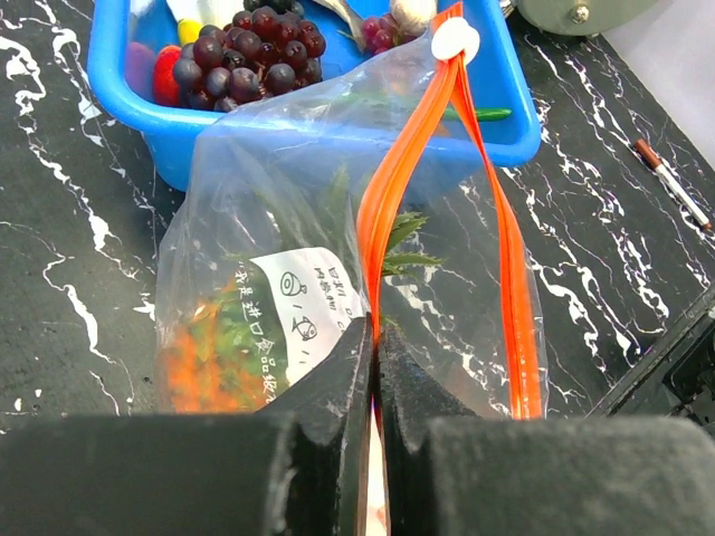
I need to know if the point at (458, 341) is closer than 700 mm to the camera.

Yes

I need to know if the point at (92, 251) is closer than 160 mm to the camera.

No

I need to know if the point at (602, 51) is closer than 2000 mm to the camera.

Yes

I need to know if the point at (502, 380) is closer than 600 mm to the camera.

Yes

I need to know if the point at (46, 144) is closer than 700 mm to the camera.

Yes

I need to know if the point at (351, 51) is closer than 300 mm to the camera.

No

